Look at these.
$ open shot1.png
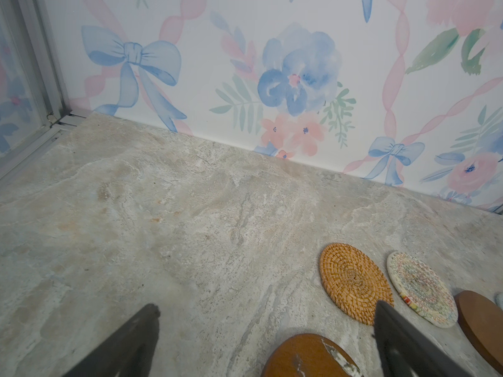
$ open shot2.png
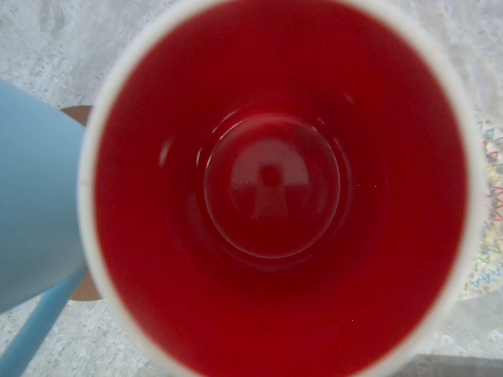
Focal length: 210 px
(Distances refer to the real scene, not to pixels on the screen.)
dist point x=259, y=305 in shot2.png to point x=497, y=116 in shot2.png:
177 millimeters
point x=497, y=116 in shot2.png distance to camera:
123 millimeters
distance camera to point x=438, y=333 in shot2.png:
121 millimeters
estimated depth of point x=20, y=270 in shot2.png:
65 millimeters
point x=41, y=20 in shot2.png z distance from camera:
151 millimeters
